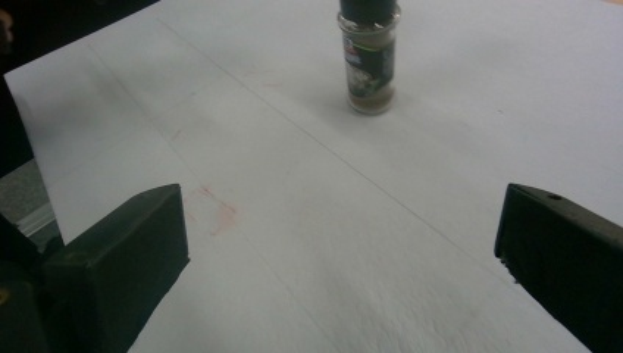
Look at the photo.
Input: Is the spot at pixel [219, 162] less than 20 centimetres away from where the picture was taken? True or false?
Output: false
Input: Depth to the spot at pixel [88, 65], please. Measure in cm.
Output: It's about 39.0 centimetres away.
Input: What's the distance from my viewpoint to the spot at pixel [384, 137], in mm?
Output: About 252 millimetres.
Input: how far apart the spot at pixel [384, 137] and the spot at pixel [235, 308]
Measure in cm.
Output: I get 16.2 centimetres.
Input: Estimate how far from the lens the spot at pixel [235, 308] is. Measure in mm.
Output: I'd estimate 195 millimetres.
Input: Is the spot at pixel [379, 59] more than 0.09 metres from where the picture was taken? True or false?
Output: true
